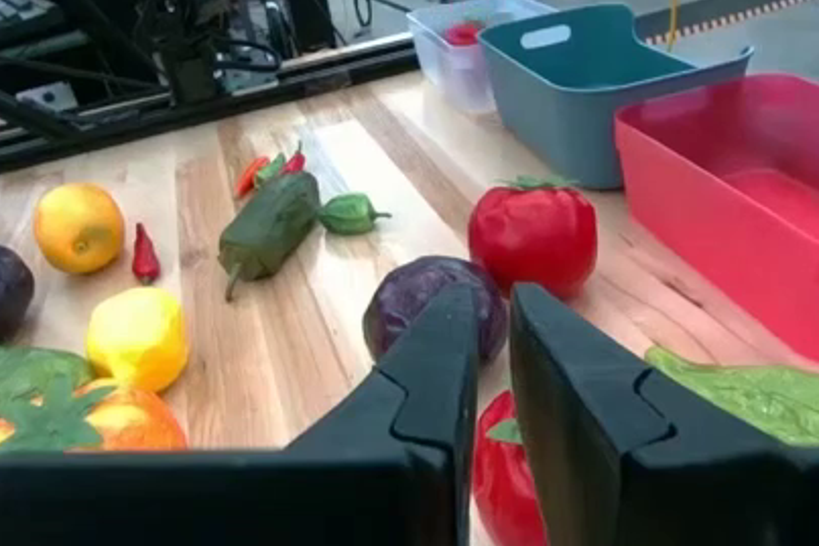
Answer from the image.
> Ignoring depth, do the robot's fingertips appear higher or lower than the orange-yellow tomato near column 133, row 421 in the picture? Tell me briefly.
The robot's fingertips are higher in the picture.
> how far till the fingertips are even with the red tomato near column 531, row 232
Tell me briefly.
20.2 cm forward.
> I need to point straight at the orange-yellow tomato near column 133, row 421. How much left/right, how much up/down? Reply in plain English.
12.1 cm to the left and 10.6 cm down, then it's aligned.
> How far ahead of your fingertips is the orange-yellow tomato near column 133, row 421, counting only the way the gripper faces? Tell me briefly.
Around 10.3 cm to go.
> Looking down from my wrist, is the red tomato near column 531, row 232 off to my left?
No.
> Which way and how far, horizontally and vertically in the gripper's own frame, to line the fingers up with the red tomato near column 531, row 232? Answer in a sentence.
In the gripper's own frame, pointing the fingers straight at the red tomato near column 531, row 232 calls for a shift of 3.8 cm to the right and 7.2 cm down.
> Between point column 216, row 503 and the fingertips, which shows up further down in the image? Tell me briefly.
In the image, point column 216, row 503 appears further down.
